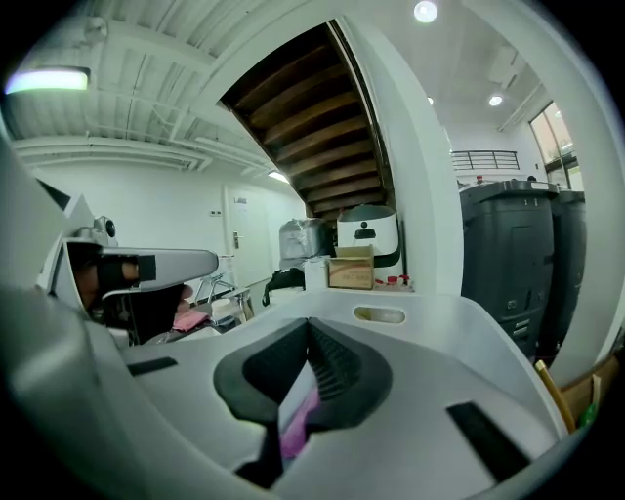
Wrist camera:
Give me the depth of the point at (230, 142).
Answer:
184.0 centimeters
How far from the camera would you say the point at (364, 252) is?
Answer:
100.4 centimeters
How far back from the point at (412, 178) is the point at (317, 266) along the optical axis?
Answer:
47.0 centimeters
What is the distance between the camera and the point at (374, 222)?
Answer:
108.4 centimeters
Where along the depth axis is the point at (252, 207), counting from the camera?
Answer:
296.7 centimeters
